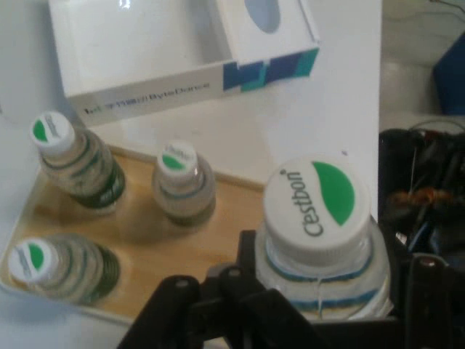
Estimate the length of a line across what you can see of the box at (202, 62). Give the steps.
Real size: about 31.8 cm
Endpoints: (59, 62), (313, 62)
Size in pixels = 313 - 59 = 254 px
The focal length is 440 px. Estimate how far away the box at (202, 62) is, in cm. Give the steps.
Distance from the camera = focal length * real size / size in pixels = 440 * 31.8 / 254 = 55.1 cm
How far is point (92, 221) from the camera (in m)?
0.524
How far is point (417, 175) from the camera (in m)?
0.918
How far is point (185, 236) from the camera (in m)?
0.523
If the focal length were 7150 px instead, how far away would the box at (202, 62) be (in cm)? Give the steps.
Distance from the camera = focal length * real size / size in pixels = 7150 * 31.8 / 254 = 895.2 cm
